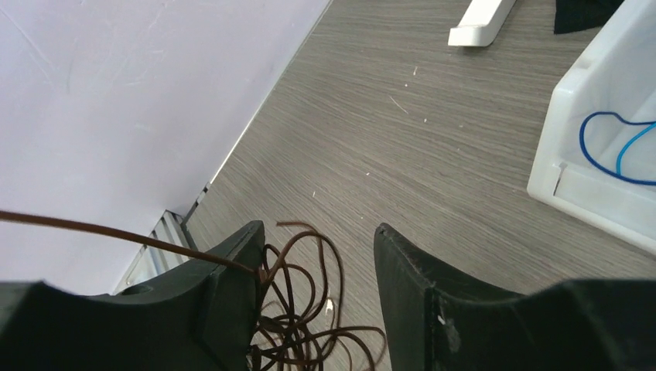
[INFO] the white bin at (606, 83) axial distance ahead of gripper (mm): 66
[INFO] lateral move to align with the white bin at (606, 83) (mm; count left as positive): -146
